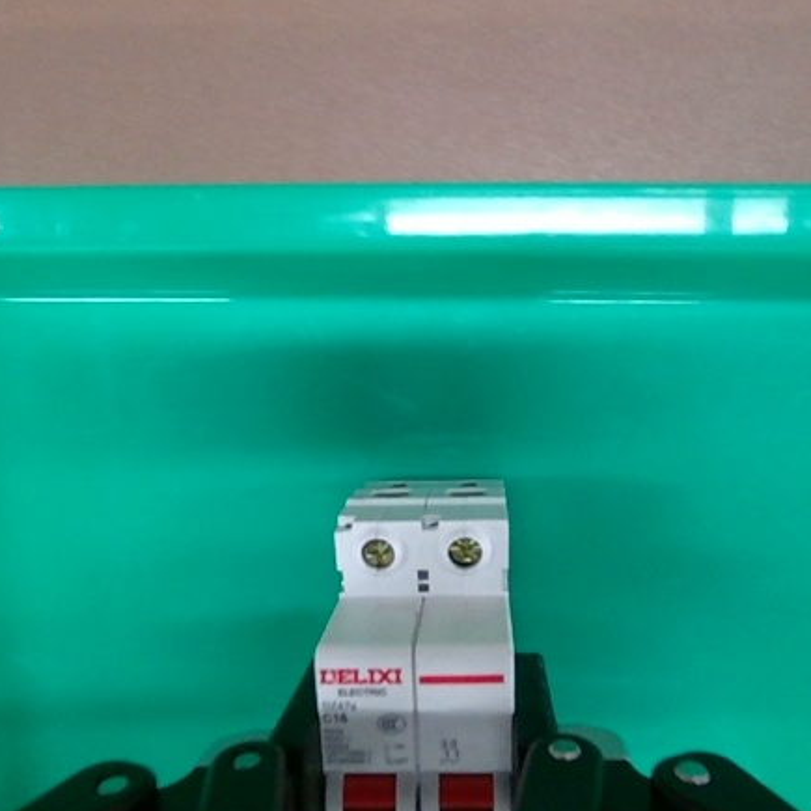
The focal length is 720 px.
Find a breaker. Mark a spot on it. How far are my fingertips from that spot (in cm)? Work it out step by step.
Where the fingertips would meet: at (424, 694), depth ≈ 16.4 cm
Breaker: at (416, 647), depth ≈ 13.4 cm
Ahead = object depth − fingertip depth = 13.4 − 16.4 = -3.0 cm
Right of the fingertips ≈ 0.0 cm
Down from the fingertips ≈ -2.0 cm
Total distance = √(ahead² + right² + down²) = √((-3.0)² + 0.0² + (-2.0)²) = 3.6 cm
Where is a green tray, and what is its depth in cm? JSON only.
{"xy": [763, 411], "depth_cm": 18.6}
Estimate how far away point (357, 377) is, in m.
0.189
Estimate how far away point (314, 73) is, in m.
0.177
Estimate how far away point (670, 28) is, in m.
0.171
